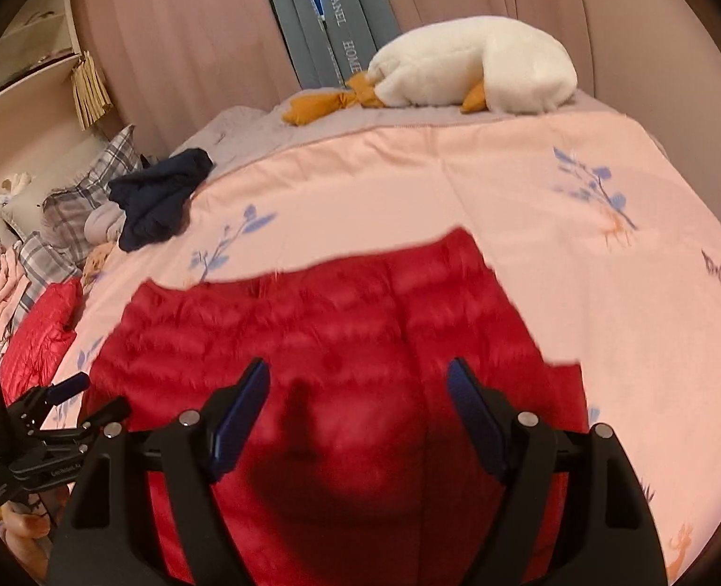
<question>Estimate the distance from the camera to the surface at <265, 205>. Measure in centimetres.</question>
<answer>50.1 cm</answer>
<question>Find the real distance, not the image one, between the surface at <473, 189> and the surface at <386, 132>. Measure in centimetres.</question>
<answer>19.2 cm</answer>
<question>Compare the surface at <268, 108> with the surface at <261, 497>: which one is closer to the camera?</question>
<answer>The surface at <261, 497></answer>
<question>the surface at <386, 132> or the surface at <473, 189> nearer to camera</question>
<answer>The surface at <473, 189></answer>
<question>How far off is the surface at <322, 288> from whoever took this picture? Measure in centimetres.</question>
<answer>20.1 cm</answer>
